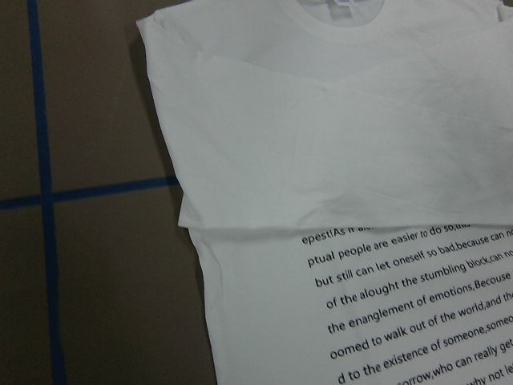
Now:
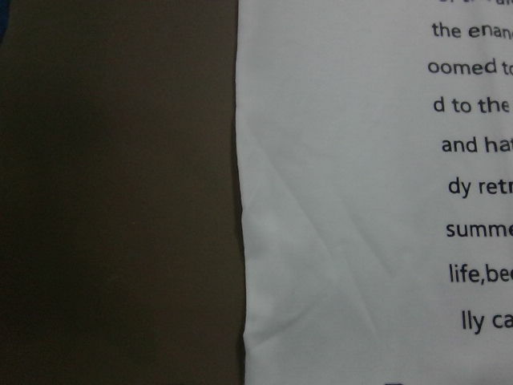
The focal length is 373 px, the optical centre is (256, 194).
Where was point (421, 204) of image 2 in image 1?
out of view
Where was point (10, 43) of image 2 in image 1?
out of view
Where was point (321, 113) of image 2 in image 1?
out of view
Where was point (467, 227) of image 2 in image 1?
out of view
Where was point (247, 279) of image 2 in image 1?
out of view
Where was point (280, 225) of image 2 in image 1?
out of view
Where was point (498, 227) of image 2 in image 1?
out of view
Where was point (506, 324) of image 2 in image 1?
out of view
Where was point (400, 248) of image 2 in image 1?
out of view
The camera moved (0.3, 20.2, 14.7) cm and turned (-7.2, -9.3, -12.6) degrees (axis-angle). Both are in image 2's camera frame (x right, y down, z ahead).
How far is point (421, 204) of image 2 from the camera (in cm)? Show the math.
In image 1: out of view, so can't triangulate
Estimated depth ≈ 19.1 cm
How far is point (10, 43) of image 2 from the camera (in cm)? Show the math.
In image 1: out of view, so can't triangulate
Estimated depth ≈ 18.5 cm
